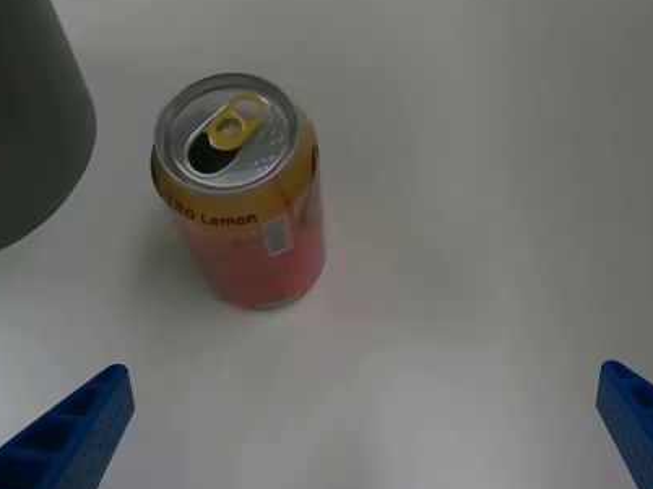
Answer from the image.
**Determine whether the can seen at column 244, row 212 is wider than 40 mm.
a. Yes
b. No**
a. Yes

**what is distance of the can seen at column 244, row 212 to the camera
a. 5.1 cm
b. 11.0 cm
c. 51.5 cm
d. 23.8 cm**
d. 23.8 cm

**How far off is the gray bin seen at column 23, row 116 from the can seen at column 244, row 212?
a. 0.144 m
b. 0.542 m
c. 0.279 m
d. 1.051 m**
a. 0.144 m

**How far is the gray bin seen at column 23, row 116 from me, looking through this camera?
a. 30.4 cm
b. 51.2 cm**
a. 30.4 cm

